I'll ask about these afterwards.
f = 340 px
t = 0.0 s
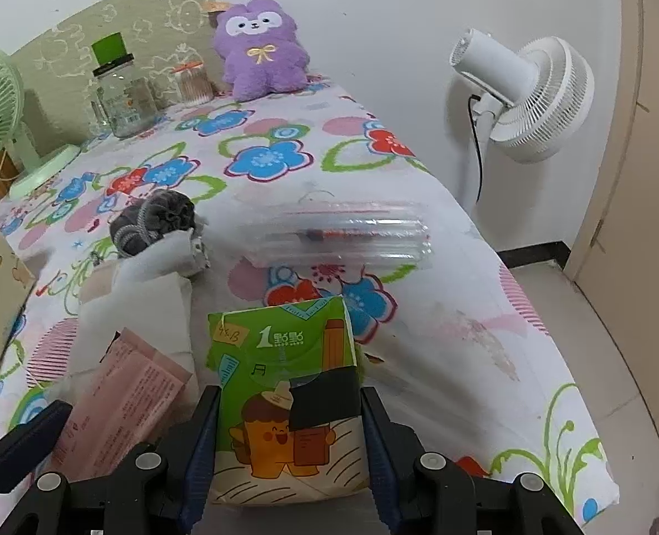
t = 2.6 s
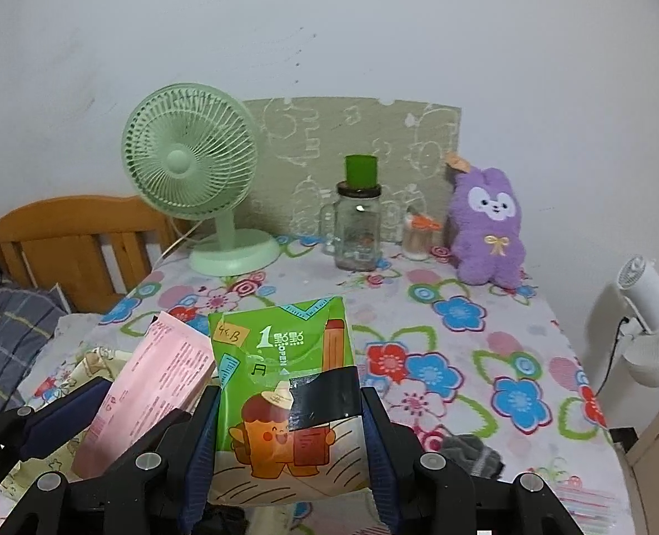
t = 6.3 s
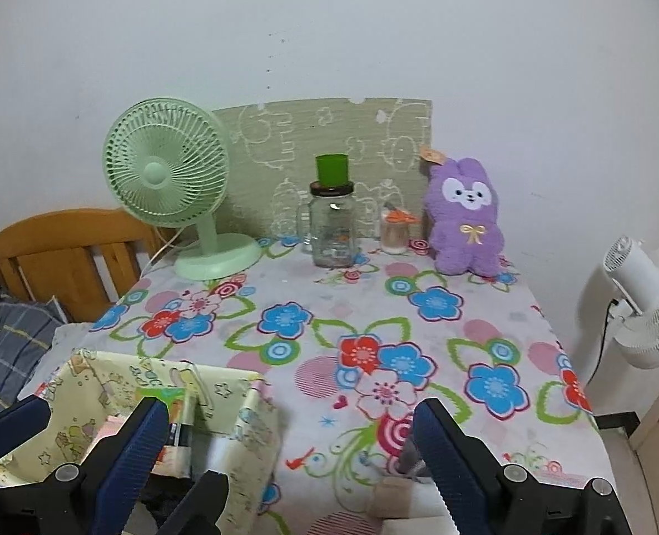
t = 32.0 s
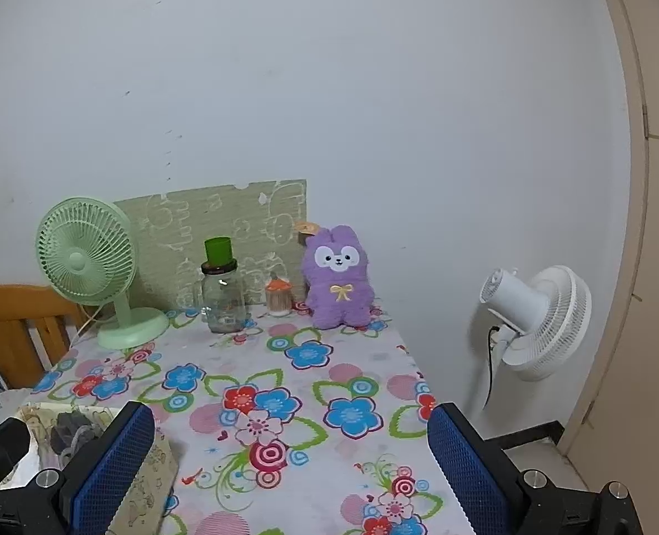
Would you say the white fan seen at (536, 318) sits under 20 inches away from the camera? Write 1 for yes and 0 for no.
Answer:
0
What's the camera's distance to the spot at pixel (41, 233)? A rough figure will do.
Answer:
18 inches, roughly.
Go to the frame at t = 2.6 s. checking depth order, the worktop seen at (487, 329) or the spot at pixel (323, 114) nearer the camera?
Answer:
The nearer one is the worktop seen at (487, 329).
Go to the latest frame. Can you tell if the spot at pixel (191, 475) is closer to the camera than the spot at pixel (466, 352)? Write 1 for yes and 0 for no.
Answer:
1
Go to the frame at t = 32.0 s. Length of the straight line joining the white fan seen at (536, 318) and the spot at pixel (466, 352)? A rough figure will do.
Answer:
Estimated: 11 inches.
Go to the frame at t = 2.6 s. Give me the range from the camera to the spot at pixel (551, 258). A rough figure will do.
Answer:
Depth: 26 inches.
